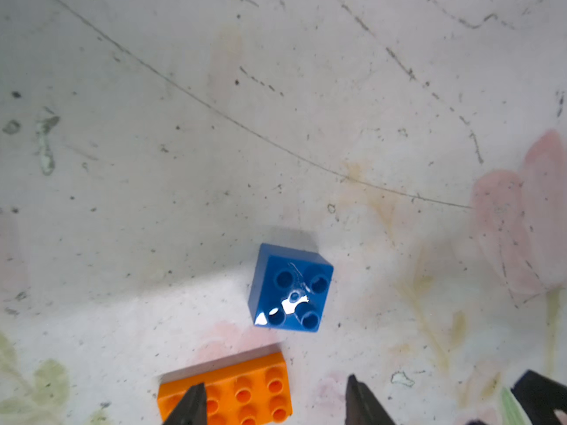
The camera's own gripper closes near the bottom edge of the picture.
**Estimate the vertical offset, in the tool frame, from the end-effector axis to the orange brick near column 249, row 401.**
Go 0.050 m down.

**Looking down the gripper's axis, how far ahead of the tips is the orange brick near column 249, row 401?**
The orange brick near column 249, row 401 is 0.035 m ahead.

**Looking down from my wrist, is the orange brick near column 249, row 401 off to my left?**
yep

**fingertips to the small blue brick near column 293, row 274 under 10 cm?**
yep

